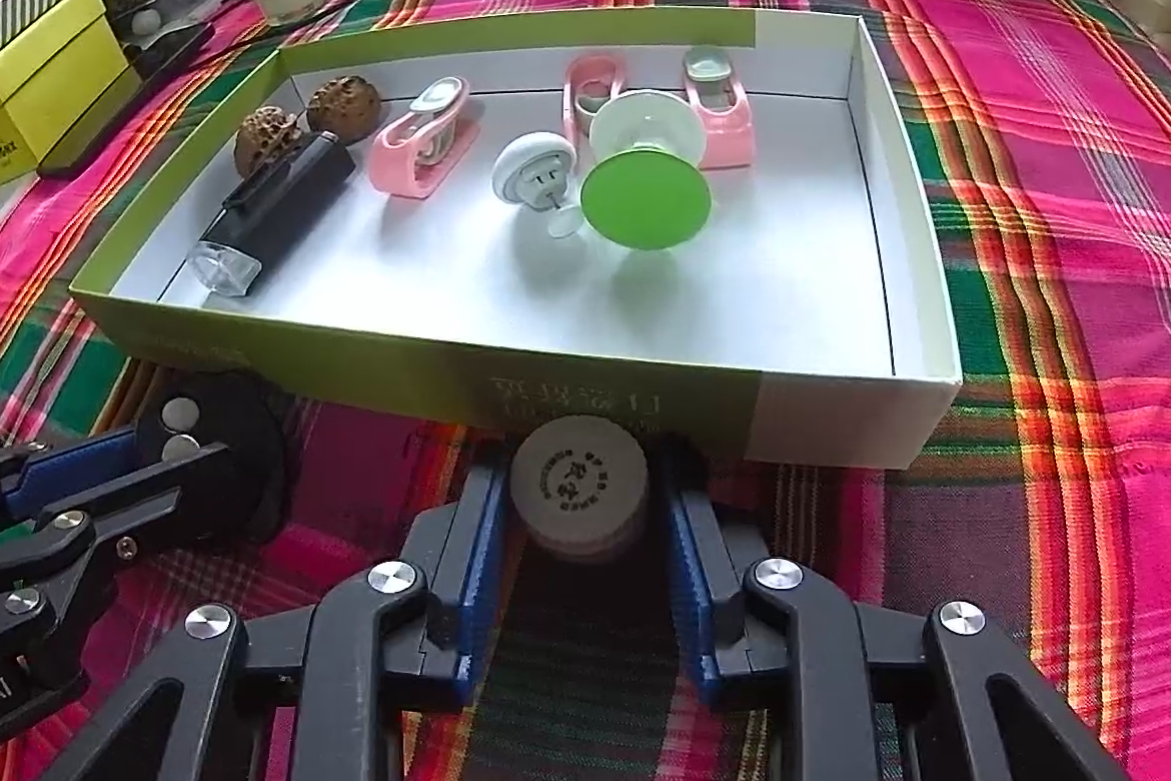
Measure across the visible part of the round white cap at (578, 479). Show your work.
True size: about 2.9 cm
Edge pixels: (578, 415), (578, 562)
Size in pixels = 562 - 415 = 147 px
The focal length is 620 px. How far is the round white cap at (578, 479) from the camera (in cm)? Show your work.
Distance from the camera = focal length * true size / size in pixels = 620 * 2.9 / 147 = 12.2 cm
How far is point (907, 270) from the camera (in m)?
0.131
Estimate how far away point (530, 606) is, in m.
0.115
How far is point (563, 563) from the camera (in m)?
0.121
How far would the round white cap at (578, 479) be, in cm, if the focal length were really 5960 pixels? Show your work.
Distance from the camera = focal length * true size / size in pixels = 5960 * 2.9 / 147 = 117.6 cm
